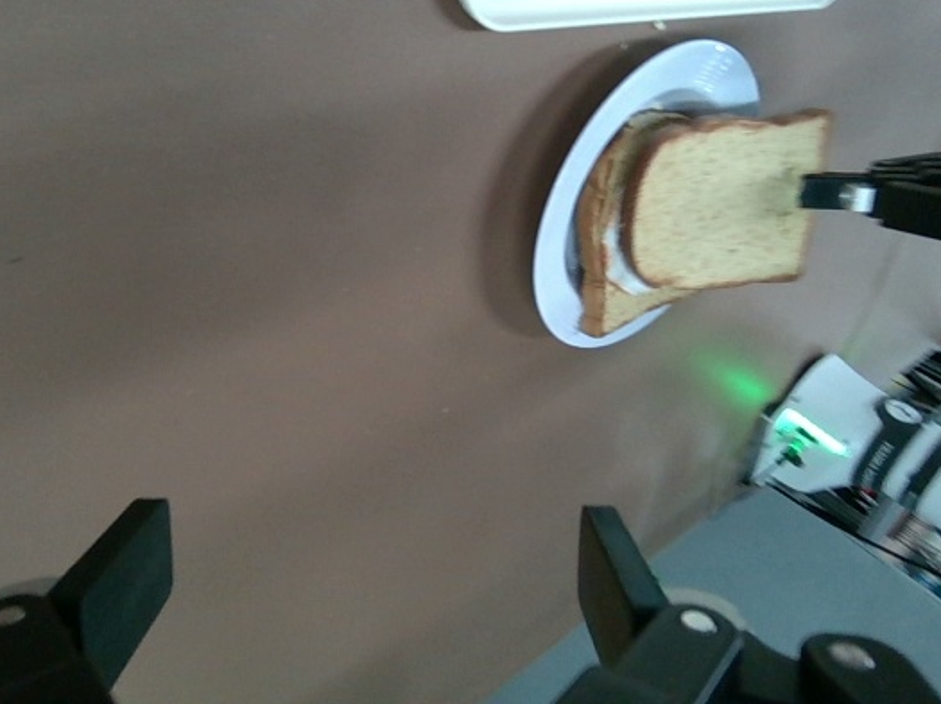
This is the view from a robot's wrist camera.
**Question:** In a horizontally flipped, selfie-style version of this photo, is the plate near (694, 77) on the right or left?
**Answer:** Left

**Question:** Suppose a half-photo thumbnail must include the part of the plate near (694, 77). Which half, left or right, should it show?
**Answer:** Right

